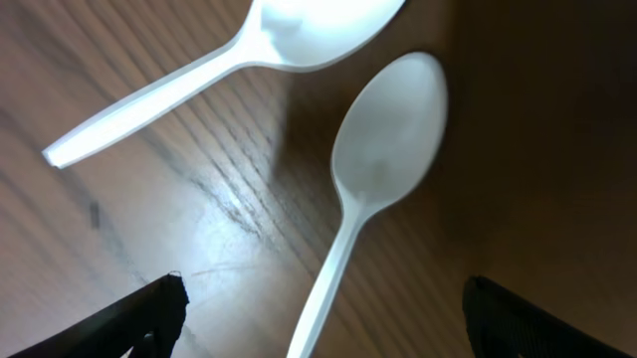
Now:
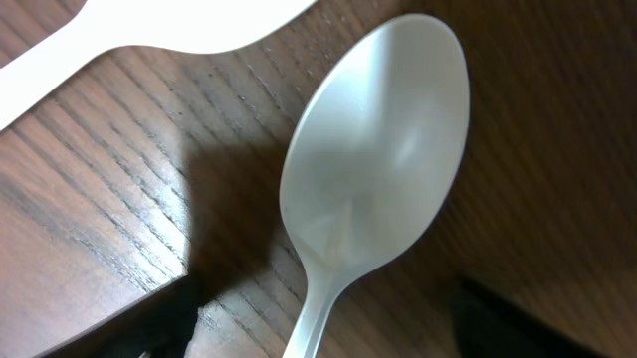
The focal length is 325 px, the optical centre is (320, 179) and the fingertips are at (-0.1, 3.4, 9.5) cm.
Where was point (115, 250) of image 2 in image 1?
[218, 190]
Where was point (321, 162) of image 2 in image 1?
[364, 128]
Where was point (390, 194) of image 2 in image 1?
[399, 156]
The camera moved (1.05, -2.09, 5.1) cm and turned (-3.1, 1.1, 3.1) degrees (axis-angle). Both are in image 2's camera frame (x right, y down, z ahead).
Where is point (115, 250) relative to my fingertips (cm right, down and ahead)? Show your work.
In image 1: (218, 190)
Lens distortion: small
Without the rotation = (218, 190) rotated by (3.1, -1.1, -3.1) degrees = (211, 178)
Parallax in x = 211 − 115 = 96 px
Pixels from centre = 211 − 320 = -109 px
Depth = (focal length × move right − pixels from centre × move ahead) ÷ parallax = (325 × 1.05 − (-109) × 5.1) ÷ 96 = (341.25 − (-555.9)) ÷ 96 = 897.15 ÷ 96 = 9.3 cm
Right of the camera = (x − centre x) × depth ÷ focal length = (115 − 320) × 9.3 ÷ 325 = -5.9 cm
Down from the camera = (y − centre y) × depth ÷ focal length = (250 − 179) × 9.3 ÷ 325 = 2.0 cm
Offset = (right, down, depth) − fingertips = (-5.9, 2.0, 9.3) − (-0.1, 3.4, 9.5) = (-5.8, -1.4, -0.2) cm
Between the fingers? no
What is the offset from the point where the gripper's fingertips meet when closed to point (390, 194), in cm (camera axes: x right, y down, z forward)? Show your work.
In image 1: (399, 156)
Lens distortion: small
Without the rotation = (399, 156) rotated by (3.1, -1.1, -3.1) degrees = (391, 134)
Parallax in y = 134 − 194 = -60 px
Pixels from centre = 134 − 179 = -45 px
Depth = (focal length × move down − pixels from centre × move ahead) ÷ parallax = (325 × (-2.09) − (-45) × 5.1) ÷ (-60) = (-679.25 − (-229.5)) ÷ (-60) = -449.75 ÷ (-60) = 7.5 cm
Right of the camera = (x − centre x) × depth ÷ focal length = (390 − 320) × 7.5 ÷ 325 = 1.6 cm
Down from the camera = (y − centre y) × depth ÷ focal length = (194 − 179) × 7.5 ÷ 325 = 0.3 cm
Offset = (right, down, depth) − fingertips = (1.6, 0.3, 7.5) − (-0.1, 3.4, 9.5) = (1.7, -3.1, -2.0) cm
Between the fingers? no
